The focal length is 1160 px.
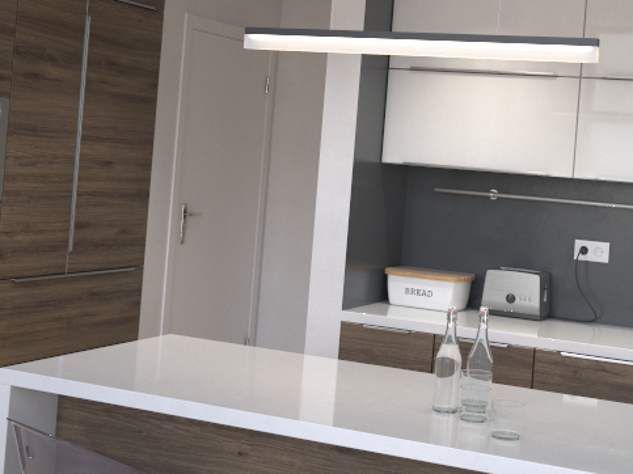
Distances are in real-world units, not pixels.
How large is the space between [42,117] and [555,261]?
2.26 metres

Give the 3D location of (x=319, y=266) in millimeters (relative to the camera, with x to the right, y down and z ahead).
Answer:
(12, 117, 4718)

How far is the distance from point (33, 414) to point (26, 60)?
2.10 meters

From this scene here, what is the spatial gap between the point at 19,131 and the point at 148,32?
3.32 ft

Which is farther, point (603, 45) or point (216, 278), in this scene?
point (216, 278)

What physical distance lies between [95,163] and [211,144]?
1.00m

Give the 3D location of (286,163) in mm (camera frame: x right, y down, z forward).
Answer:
(-174, -433, 6796)

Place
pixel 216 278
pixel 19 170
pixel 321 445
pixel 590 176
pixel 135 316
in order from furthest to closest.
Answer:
1. pixel 216 278
2. pixel 135 316
3. pixel 19 170
4. pixel 590 176
5. pixel 321 445

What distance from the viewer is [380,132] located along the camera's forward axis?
4860mm

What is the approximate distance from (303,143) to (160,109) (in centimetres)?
119

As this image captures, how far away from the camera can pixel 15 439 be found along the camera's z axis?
3.16 metres

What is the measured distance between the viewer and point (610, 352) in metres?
4.21

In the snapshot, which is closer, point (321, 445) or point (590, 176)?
point (321, 445)

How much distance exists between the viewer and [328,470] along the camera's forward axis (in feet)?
9.66

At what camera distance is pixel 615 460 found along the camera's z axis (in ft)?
8.43

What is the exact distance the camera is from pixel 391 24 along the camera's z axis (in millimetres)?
4846

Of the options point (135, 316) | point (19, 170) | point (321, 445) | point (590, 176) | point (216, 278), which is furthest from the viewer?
point (216, 278)

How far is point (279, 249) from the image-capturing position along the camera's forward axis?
6.83 m

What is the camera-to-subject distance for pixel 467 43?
295 cm

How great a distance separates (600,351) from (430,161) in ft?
3.55

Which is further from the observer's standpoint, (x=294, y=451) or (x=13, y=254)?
(x=13, y=254)

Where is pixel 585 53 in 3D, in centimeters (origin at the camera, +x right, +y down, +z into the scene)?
(66, -45, 282)

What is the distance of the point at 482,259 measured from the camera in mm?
5037
